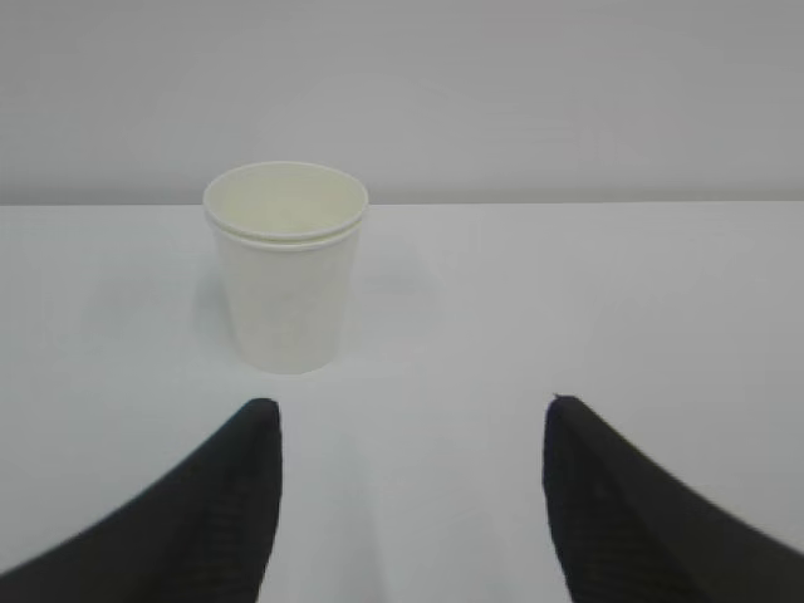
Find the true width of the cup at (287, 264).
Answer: 6.0 centimetres.
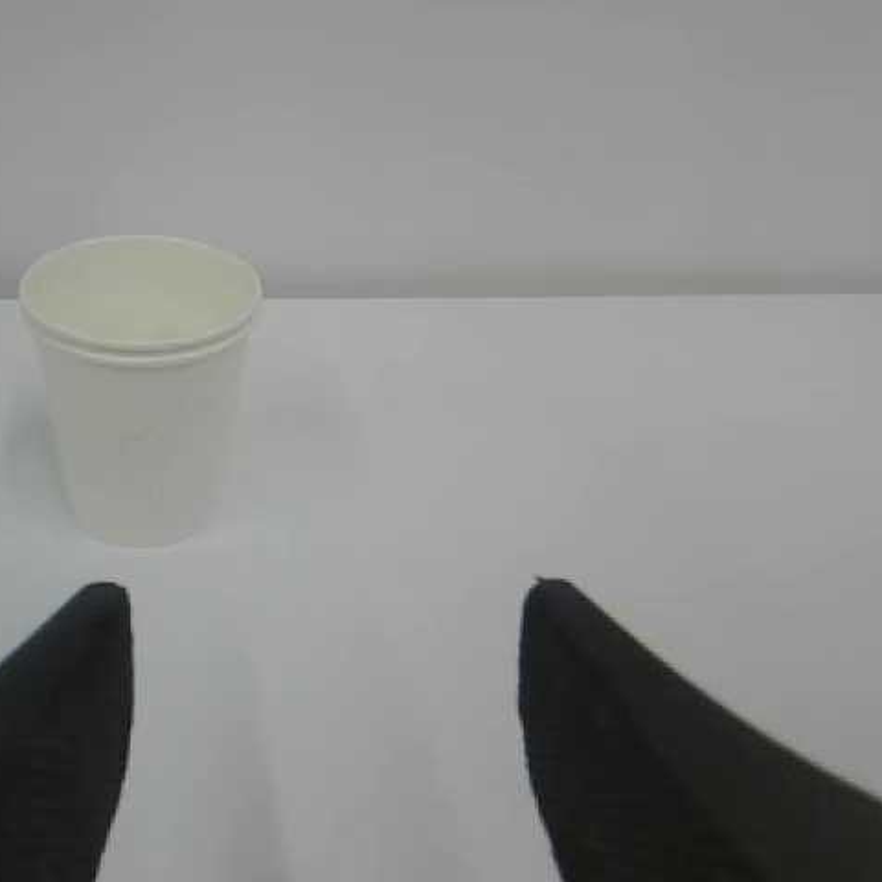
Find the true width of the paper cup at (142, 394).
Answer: 6.1 centimetres.
